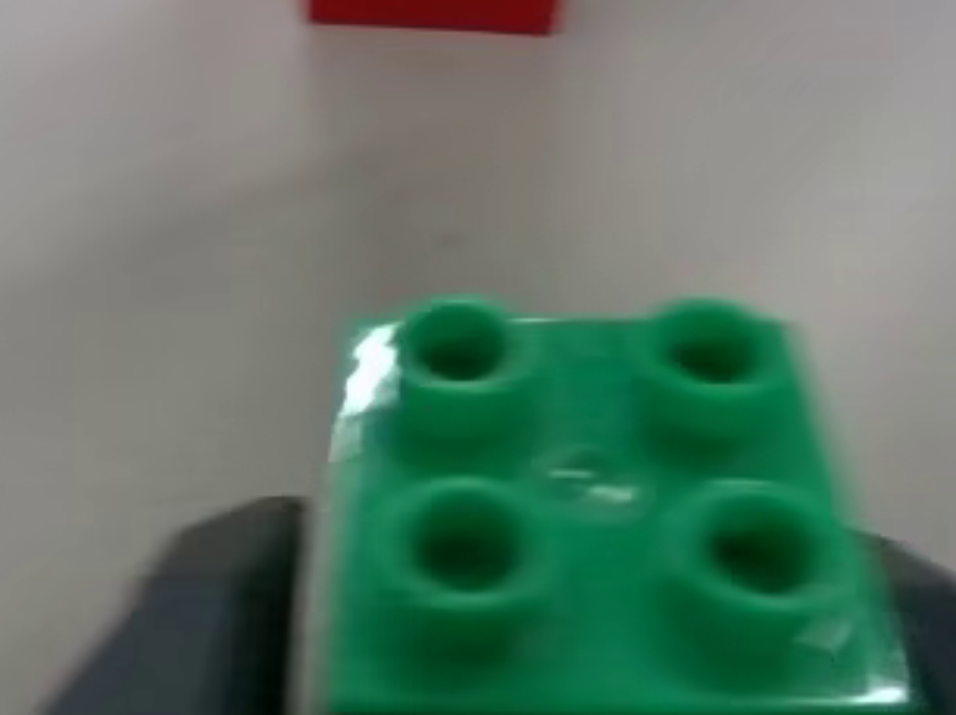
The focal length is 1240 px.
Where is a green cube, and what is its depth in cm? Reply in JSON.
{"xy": [623, 688], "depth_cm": 6.9}
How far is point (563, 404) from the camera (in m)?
0.084
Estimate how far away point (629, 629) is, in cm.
7.2
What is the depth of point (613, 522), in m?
0.077
